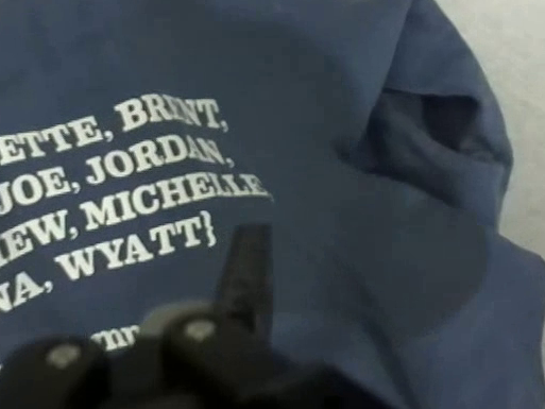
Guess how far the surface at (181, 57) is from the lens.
237 mm
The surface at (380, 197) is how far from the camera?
221 mm
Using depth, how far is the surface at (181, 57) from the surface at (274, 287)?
85 mm
